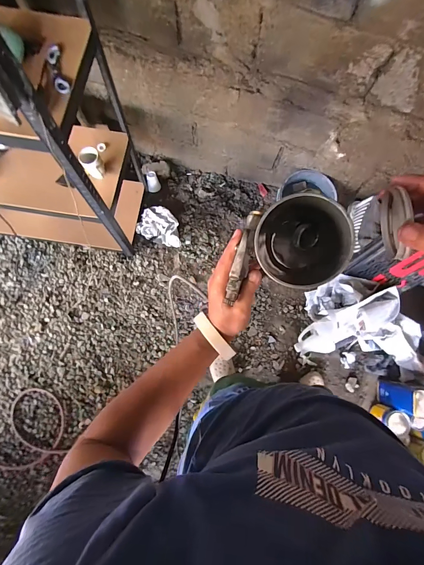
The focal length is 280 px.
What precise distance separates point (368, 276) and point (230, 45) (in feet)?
3.409

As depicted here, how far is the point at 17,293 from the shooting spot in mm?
1505

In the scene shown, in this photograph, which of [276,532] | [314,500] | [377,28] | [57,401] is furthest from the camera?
[57,401]

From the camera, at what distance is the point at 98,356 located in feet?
4.731

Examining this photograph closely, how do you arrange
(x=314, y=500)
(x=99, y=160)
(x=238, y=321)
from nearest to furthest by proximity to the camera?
(x=314, y=500) → (x=238, y=321) → (x=99, y=160)

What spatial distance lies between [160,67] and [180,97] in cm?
12.3

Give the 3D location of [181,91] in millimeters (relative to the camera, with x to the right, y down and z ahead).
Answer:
(-124, -774, 1145)

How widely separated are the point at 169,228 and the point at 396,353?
1221 millimetres

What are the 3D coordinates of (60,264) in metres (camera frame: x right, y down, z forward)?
(-0.815, -0.097, 1.523)

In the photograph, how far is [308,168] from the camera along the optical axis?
1345 mm

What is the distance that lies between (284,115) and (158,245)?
0.844m

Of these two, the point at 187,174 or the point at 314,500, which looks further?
the point at 187,174

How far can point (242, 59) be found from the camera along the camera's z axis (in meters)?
0.989

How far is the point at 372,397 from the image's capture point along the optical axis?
52.61 inches

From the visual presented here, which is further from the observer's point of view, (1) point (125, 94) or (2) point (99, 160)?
(1) point (125, 94)

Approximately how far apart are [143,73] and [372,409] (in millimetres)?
1763

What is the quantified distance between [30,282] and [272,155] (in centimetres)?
140.5

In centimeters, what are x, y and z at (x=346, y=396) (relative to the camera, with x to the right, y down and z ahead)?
(65.3, 55.0, 137.1)

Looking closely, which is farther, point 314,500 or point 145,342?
point 145,342

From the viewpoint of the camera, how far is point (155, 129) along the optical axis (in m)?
1.477

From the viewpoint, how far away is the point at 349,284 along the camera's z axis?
125.4cm

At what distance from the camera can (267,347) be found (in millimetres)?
1452

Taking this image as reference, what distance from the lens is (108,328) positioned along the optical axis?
4.830ft
